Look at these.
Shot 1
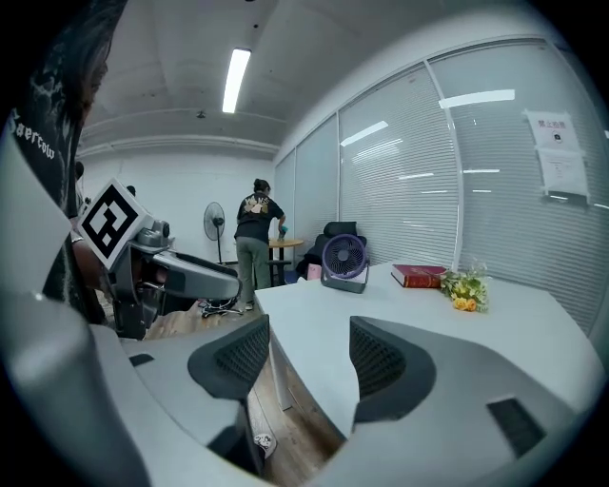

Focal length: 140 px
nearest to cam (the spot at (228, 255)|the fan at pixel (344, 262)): the fan at pixel (344, 262)
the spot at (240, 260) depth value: 4.9 feet
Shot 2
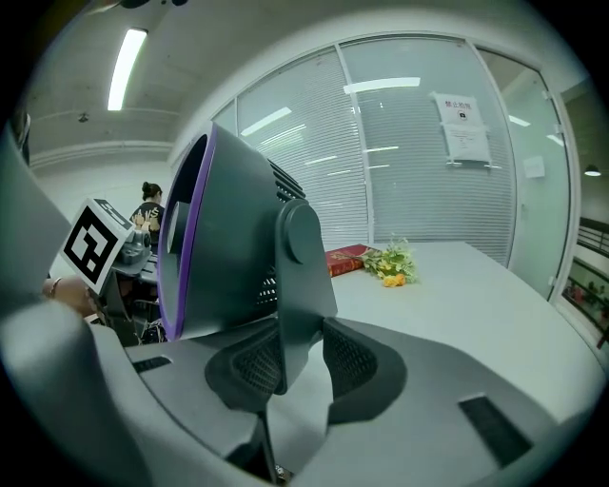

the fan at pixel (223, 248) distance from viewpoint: 0.2 feet
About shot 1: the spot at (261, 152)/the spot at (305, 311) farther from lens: the spot at (261, 152)
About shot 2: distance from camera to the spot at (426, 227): 2.5 feet
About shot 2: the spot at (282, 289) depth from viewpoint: 0.3 feet
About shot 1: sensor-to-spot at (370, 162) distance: 3.7 feet
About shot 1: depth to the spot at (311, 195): 6.5 feet
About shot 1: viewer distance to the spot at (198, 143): 7.3 feet
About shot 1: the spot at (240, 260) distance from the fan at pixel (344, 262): 4.3 feet
